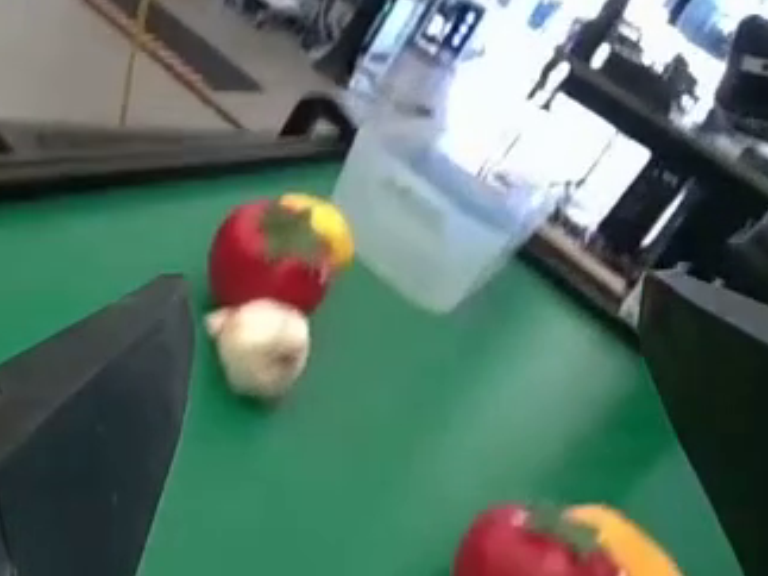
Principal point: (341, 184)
**Taking the camera as the origin, where is the garlic bulb? Express it as x, y, z in millimeters along x right, y down, z forward.**
(-40, 71, 371)

